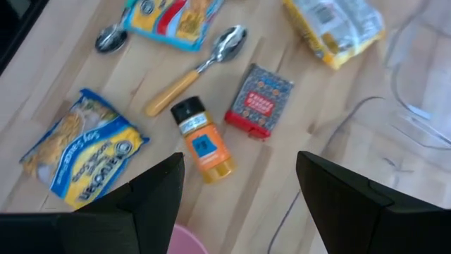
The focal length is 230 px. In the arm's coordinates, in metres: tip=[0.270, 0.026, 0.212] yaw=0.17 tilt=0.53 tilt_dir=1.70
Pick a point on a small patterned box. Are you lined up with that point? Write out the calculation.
Small patterned box: pixel (252, 115)
Spot straight below the gripper: (229, 164)
Error right in the image ~ 0.029 m
Error up in the image ~ 0.063 m
Image right, in the arm's axes = (cos(yaw), sin(yaw)) = (cos(0.17), sin(0.17)) = (0.986, 0.169)
Image up, in the arm's axes = (-sin(yaw), cos(yaw)) = (-0.169, 0.986)
Move = error right * image right + error up * image up = 0.029 * (0.986, 0.169) + 0.063 * (-0.169, 0.986) = (0.018, 0.067) m
Target = tip + move = (0.270, 0.026) + (0.018, 0.067) = (0.288, 0.093) m
Length of the move = sqrt(0.018**2 + 0.067**2) = 0.069 m
Lined up (within 0.02 m)? 0.069 >= 0.02, so no
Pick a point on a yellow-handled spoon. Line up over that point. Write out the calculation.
Yellow-handled spoon: pixel (227, 45)
Spot straight below the gripper: (229, 164)
Error right in the image ~ -0.001 m
Error up in the image ~ 0.172 m
Image right, in the arm's axes = (cos(yaw), sin(yaw)) = (cos(0.17), sin(0.17)) = (0.986, 0.169)
Image up, in the arm's axes = (-sin(yaw), cos(yaw)) = (-0.169, 0.986)
Move = error right * image right + error up * image up = -0.001 * (0.986, 0.169) + 0.172 * (-0.169, 0.986) = (-0.030, 0.169) m
Target = tip + move = (0.270, 0.026) + (-0.030, 0.169) = (0.240, 0.195) m
Length of the move = sqrt((-0.030)**2 + 0.169**2) = 0.172 m
Lined up before the move (within 0.02 m)? 0.172 >= 0.02, so no
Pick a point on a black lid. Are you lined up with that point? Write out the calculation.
Black lid: pixel (188, 108)
Spot straight below the gripper: (229, 164)
Error right in the image ~ -0.053 m
Error up in the image ~ 0.071 m
Image right, in the arm's axes = (cos(yaw), sin(yaw)) = (cos(0.17), sin(0.17)) = (0.986, 0.169)
Image up, in the arm's axes = (-sin(yaw), cos(yaw)) = (-0.169, 0.986)
Move = error right * image right + error up * image up = -0.053 * (0.986, 0.169) + 0.071 * (-0.169, 0.986) = (-0.064, 0.061) m
Target = tip + move = (0.270, 0.026) + (-0.064, 0.061) = (0.206, 0.087) m
Length of the move = sqrt((-0.064)**2 + 0.061**2) = 0.088 m
Lined up (within 0.02 m)? 0.088 >= 0.02, so no
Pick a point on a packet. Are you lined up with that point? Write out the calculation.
Packet: pixel (77, 159)
Spot straight below the gripper: (229, 164)
Error right in the image ~ -0.192 m
Error up in the image ~ 0.007 m
Image right, in the arm's axes = (cos(yaw), sin(yaw)) = (cos(0.17), sin(0.17)) = (0.986, 0.169)
Image up, in the arm's axes = (-sin(yaw), cos(yaw)) = (-0.169, 0.986)
Move = error right * image right + error up * image up = -0.192 * (0.986, 0.169) + 0.007 * (-0.169, 0.986) = (-0.190, -0.026) m
Target = tip + move = (0.270, 0.026) + (-0.190, -0.026) = (0.080, 0.000) m
Length of the move = sqrt((-0.190)**2 + (-0.026)**2) = 0.192 m
Lined up (within 0.02 m)? 0.192 >= 0.02, so no
